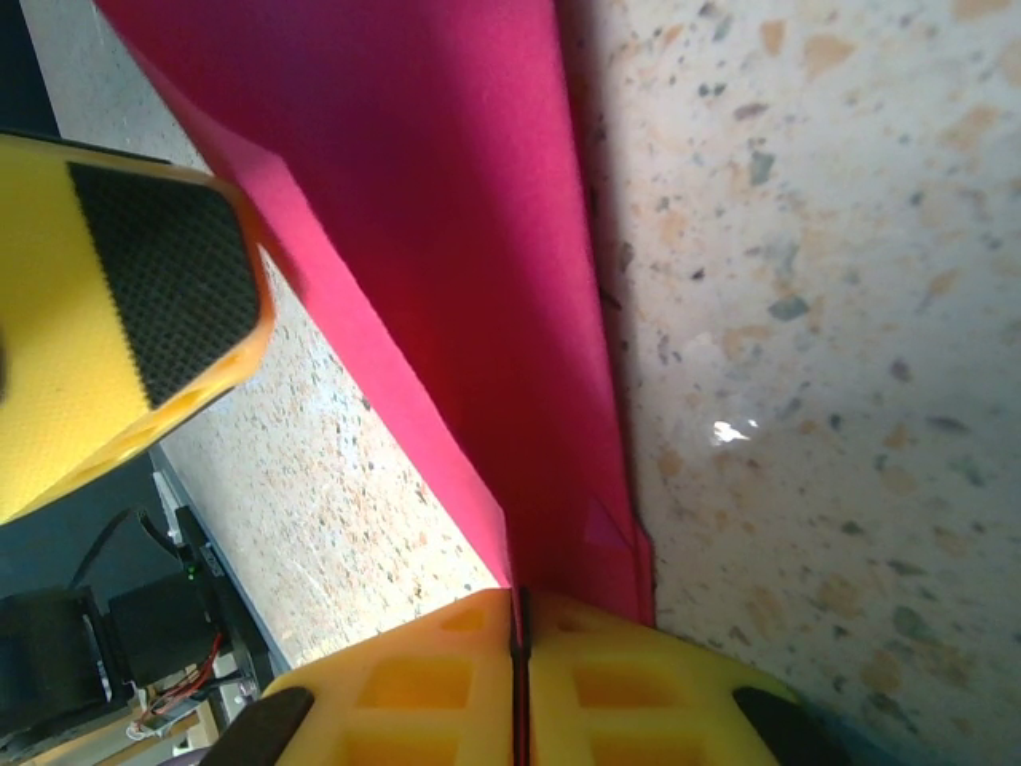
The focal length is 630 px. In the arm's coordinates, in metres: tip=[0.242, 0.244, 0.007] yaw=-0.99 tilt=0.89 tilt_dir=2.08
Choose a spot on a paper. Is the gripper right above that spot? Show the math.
Paper: at (431, 208)
Spot straight below the gripper: (548, 605)
Offset right in the picture: about -0.011 m
Offset up in the picture: about 0.060 m
Picture right, in the arm's axes = (cos(yaw), sin(yaw)) = (cos(-0.99), sin(-0.99)) = (0.549, -0.836)
Picture up, in the arm's axes = (-sin(yaw), cos(yaw)) = (0.836, 0.549)
Move = offset right * picture right + offset up * picture up = -0.011 * (0.549, -0.836) + 0.060 * (0.836, 0.549) = (0.044, 0.042) m
New position = tip + move = (0.242, 0.244) + (0.044, 0.042) = (0.286, 0.286) m
Length of the move = sqrt(0.044^2 + 0.042^2) = 0.061 m
Lined up (within 0.02 m)? 0.061 >= 0.02, so no
